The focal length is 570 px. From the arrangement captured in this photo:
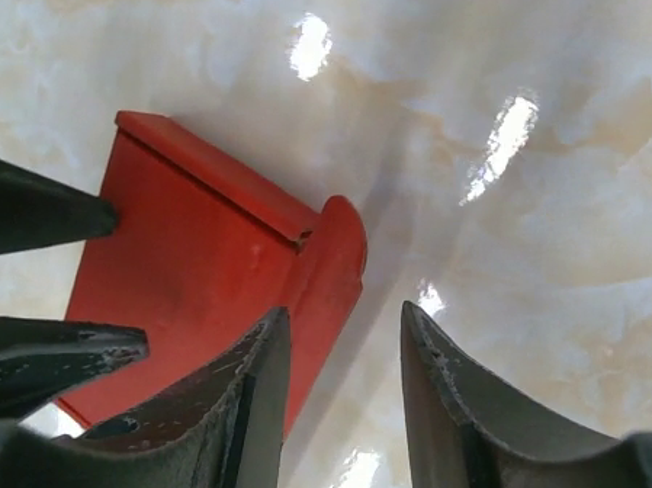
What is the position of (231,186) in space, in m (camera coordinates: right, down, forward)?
(-0.030, -0.018, 0.183)

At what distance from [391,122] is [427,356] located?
9.5 cm

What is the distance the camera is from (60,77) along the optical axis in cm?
24.0

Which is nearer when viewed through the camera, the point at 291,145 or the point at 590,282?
the point at 590,282

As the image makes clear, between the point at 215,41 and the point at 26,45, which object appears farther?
the point at 26,45

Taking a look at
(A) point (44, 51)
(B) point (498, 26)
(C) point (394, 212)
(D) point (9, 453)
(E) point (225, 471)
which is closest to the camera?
(D) point (9, 453)

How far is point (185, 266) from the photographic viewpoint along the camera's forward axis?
7.72 inches

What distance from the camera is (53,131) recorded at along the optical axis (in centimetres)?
24.9

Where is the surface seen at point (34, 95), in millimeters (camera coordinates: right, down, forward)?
(-125, -64, 249)

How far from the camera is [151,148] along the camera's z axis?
195 millimetres

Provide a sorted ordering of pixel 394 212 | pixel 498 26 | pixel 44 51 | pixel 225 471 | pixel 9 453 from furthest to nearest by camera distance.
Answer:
pixel 44 51 > pixel 394 212 > pixel 498 26 > pixel 225 471 > pixel 9 453

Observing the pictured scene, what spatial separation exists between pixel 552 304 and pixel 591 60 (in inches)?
2.79

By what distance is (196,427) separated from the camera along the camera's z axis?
0.074 metres

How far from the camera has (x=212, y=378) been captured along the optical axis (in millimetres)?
96

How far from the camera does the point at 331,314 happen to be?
0.173m

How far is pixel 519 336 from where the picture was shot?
0.175m

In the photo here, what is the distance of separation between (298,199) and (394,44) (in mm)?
61

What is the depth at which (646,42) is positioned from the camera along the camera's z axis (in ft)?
0.470

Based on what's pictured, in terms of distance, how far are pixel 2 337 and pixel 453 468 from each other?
0.121 meters

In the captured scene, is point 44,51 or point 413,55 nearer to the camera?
point 413,55

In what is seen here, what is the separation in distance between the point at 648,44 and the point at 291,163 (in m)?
0.114

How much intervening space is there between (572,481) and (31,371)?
152 mm

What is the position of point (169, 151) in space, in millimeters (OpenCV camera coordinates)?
(-52, -31, 191)
